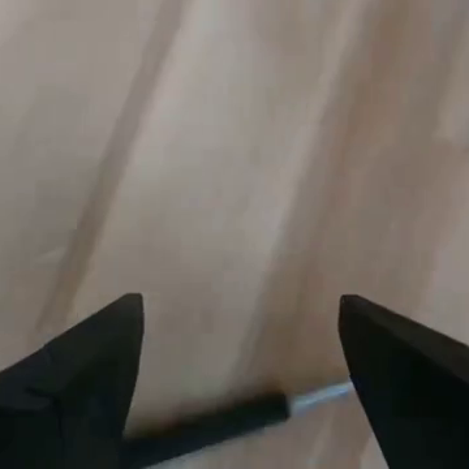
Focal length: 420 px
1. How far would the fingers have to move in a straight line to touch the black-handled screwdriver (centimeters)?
The fingertips are 3.7 cm from the black-handled screwdriver.
